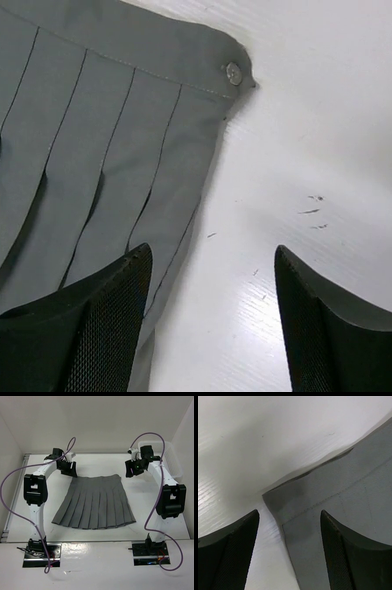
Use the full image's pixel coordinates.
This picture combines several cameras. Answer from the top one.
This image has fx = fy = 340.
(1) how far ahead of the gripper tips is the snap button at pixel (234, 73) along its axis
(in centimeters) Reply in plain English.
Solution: Projected onto the approach axis, the distance from the fingertips to the snap button at pixel (234, 73) comes to 14.0 cm.
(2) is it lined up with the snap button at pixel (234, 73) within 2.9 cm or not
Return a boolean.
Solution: true
